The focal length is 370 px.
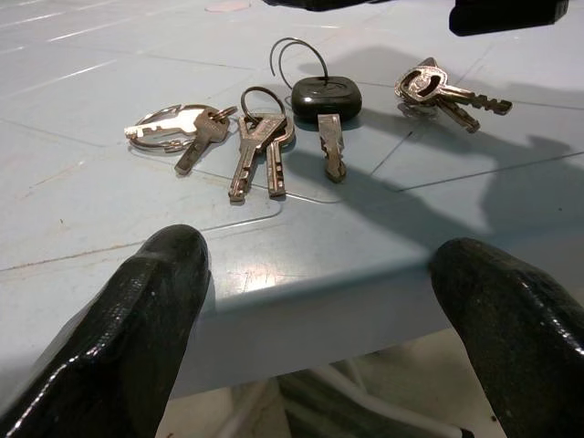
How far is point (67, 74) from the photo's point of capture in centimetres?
25.5

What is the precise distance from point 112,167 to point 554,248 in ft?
0.552

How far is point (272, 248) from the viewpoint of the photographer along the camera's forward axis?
0.378 ft

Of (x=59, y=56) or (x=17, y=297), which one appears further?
(x=59, y=56)

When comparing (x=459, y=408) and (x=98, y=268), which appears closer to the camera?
(x=98, y=268)

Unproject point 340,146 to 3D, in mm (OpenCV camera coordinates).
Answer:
(19, -30, 152)

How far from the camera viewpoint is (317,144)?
0.162m

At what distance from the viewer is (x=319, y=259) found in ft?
0.363

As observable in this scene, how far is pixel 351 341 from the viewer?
0.374ft

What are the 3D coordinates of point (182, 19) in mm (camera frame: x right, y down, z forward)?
(-110, -195, 357)

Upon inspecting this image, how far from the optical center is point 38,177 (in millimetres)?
157

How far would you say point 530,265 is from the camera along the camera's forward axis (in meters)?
0.076

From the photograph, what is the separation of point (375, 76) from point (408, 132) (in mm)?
68

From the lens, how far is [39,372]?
55 mm

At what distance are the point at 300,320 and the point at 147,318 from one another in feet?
0.168

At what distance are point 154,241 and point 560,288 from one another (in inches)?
3.42

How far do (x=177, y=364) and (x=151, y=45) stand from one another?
0.289 m

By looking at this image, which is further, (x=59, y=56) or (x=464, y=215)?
(x=59, y=56)

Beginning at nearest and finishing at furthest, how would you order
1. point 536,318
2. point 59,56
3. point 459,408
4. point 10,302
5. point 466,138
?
point 536,318
point 10,302
point 466,138
point 59,56
point 459,408

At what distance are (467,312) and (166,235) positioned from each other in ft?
0.245

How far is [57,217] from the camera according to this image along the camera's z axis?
13.5 centimetres

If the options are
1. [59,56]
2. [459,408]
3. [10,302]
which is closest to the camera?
[10,302]

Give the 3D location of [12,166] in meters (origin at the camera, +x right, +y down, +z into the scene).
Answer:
(-0.128, -0.024, 0.165)
